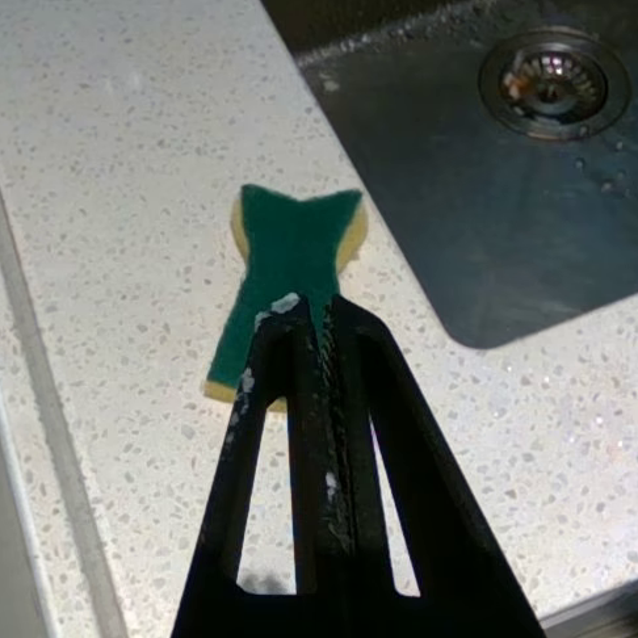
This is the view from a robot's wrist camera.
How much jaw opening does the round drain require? 11.8 centimetres.
